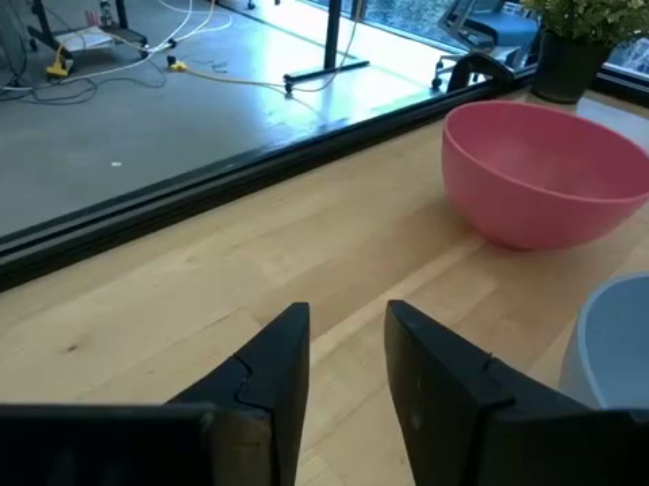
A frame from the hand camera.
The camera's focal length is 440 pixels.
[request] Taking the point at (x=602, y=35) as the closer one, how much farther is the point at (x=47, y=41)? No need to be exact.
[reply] My estimate is 211 centimetres.
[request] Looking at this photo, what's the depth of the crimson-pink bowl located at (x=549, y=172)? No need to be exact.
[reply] Looks like 39 centimetres.
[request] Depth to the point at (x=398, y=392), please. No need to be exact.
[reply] 9 centimetres from the camera.
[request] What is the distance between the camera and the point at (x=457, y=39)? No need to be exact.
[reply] 316 centimetres.
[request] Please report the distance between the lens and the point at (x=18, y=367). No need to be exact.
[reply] The point at (x=18, y=367) sits about 23 centimetres away.
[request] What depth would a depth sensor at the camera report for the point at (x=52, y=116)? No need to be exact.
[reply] 223 centimetres.
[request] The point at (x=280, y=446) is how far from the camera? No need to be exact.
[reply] Maybe 6 centimetres.
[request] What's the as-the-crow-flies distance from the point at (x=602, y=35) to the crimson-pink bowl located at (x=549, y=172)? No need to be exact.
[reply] Looks like 25 centimetres.
